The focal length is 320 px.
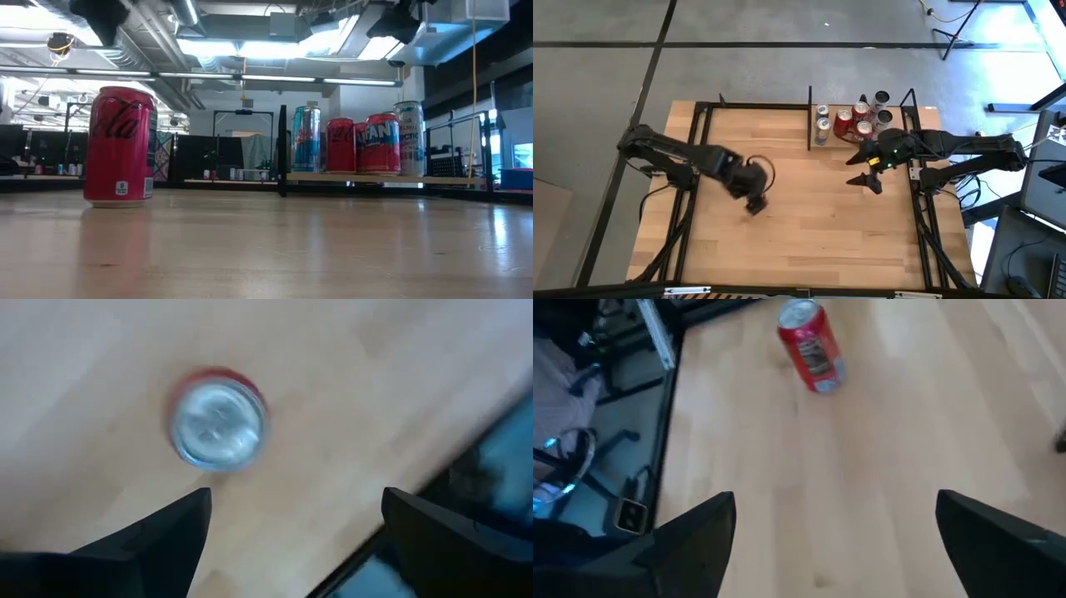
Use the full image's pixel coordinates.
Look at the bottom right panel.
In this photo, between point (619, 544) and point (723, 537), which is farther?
point (619, 544)

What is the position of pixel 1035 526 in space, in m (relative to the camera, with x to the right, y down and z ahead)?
(0.059, 0.020, 0.077)

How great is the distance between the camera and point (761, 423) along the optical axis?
0.478 meters

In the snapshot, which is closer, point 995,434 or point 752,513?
point 995,434

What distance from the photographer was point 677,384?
0.598 m

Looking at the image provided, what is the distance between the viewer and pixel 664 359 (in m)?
0.628

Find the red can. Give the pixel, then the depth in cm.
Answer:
(810,344), 38.8 cm

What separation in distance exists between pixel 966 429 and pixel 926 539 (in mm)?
139

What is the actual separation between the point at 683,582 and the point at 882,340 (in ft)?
1.547

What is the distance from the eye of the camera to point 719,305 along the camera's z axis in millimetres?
649

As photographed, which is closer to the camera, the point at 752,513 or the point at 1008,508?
the point at 1008,508

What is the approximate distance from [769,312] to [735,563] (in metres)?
0.458

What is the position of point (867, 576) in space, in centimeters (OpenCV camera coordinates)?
(7.1, 13.4, 32.5)

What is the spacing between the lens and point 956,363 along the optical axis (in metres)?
0.412

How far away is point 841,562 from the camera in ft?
1.118

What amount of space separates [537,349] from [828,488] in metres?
2.498

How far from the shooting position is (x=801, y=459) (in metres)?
0.422

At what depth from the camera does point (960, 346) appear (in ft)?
1.388
